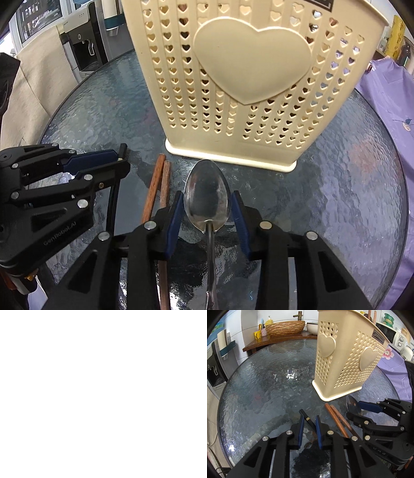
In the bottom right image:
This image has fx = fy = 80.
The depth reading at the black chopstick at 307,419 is 5 in.
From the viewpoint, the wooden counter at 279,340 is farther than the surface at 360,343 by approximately 16 in.
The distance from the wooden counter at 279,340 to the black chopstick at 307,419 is 26 in.
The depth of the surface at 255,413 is 5 in.
